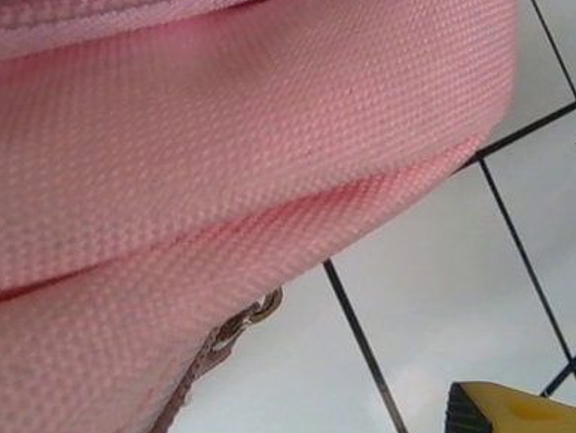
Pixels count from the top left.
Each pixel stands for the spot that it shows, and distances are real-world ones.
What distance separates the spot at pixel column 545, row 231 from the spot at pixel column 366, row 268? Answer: 4.4 inches
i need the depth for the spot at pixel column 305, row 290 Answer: 7.5 inches
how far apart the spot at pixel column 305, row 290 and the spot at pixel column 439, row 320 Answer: 2.4 inches
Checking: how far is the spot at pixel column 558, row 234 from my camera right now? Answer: 10.8 inches
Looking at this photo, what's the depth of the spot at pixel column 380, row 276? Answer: 8.2 inches
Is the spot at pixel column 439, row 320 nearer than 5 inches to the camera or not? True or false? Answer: false
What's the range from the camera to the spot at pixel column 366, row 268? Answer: 8.1 inches
